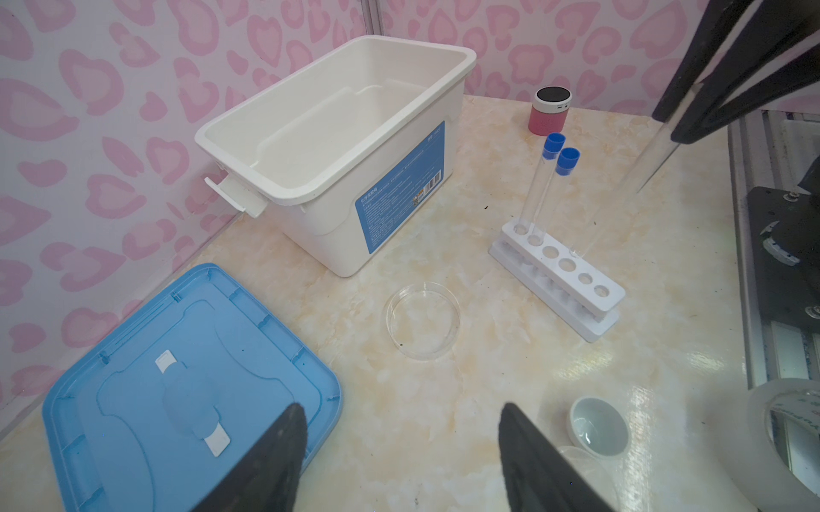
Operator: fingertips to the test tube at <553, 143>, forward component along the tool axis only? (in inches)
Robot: The test tube at <553, 143>: 8.3 inches.
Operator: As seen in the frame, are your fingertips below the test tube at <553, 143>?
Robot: Yes.
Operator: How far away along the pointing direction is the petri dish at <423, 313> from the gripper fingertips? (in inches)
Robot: The petri dish at <423, 313> is 9.2 inches ahead.
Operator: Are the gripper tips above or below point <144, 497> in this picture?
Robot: In the picture, the gripper tips are above point <144, 497>.
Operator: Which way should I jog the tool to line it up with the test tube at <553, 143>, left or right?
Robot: Going by the photo, right.
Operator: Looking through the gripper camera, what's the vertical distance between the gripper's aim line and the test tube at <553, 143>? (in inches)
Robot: 2.2 inches up.
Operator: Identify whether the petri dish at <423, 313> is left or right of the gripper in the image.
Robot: Should be right.
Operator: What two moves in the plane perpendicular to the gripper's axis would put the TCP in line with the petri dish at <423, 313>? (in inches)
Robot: It's 1.3 inches right and 5.4 inches down.
